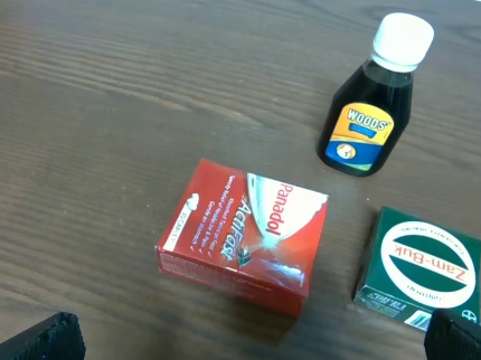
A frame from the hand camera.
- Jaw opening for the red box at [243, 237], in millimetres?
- 83 mm.
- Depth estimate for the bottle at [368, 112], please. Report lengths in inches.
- 9.3 in.
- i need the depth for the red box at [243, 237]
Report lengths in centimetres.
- 20.6 cm.
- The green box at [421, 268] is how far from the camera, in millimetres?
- 210 mm.
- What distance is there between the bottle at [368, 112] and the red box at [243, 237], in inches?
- 4.6 in.
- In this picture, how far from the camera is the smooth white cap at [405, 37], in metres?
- 0.202 m.
